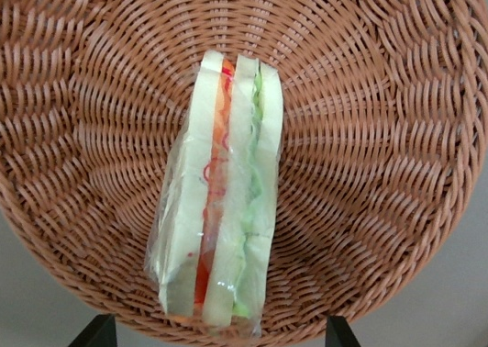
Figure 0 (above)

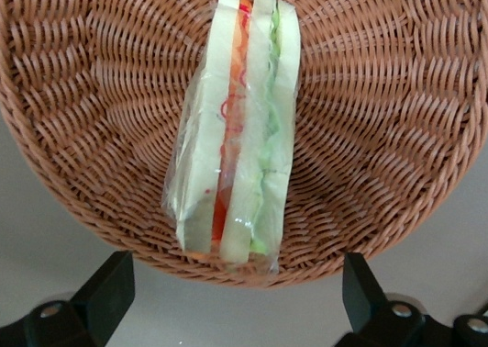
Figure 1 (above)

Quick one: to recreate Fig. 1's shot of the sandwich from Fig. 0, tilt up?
no
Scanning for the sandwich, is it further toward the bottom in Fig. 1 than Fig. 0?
no
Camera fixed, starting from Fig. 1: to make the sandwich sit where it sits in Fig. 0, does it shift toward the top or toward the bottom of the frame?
toward the bottom
